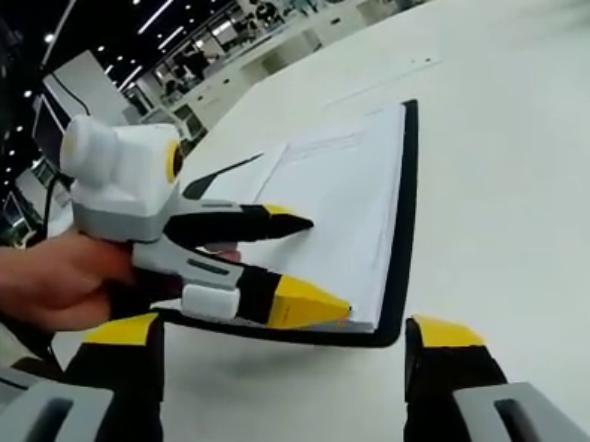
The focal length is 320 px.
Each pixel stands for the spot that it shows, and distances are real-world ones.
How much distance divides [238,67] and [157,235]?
9.244 ft

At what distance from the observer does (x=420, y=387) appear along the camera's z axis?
0.07m

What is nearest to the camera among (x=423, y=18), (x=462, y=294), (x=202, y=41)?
(x=462, y=294)

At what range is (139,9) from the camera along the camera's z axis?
389.1 cm

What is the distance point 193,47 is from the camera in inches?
188.22

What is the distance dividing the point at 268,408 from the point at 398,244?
15.1 cm

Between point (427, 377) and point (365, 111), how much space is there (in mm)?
426

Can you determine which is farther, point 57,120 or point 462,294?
point 57,120

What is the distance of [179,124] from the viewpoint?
10.099 ft

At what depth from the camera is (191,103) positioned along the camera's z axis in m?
2.85

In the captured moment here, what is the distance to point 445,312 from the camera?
0.17m

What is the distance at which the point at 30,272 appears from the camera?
151 millimetres

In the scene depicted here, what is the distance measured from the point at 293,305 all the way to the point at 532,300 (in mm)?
141

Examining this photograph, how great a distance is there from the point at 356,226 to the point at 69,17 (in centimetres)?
455.4

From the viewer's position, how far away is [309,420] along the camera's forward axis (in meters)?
0.17

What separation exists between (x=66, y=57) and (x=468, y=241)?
18.684ft

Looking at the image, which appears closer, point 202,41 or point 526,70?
point 526,70

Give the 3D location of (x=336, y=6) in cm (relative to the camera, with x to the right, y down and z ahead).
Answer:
(38.2, -179.1, 220.8)

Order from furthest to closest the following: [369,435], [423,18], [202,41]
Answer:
[202,41]
[423,18]
[369,435]

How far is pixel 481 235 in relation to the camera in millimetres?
192

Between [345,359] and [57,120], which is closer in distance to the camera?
[345,359]

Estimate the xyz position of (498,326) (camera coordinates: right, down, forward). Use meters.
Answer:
(0.114, 0.062, 0.144)

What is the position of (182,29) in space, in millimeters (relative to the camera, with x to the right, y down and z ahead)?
(-2009, -3435, 4678)
